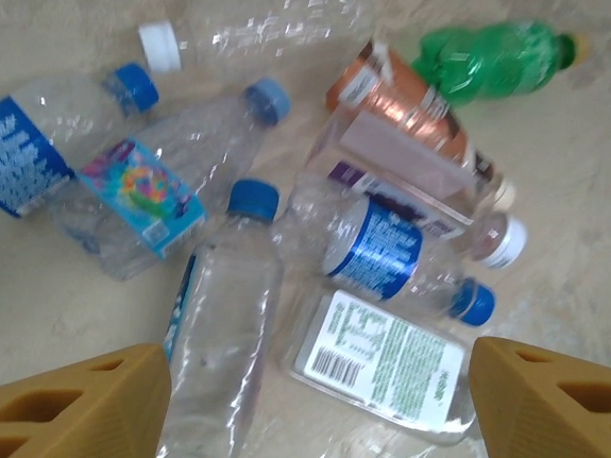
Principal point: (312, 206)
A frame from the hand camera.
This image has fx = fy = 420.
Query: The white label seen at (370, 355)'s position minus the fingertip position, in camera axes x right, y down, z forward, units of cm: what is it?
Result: (3.4, 5.4, 15.2)
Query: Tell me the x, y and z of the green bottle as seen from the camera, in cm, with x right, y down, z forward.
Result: (14.8, -11.3, 31.6)
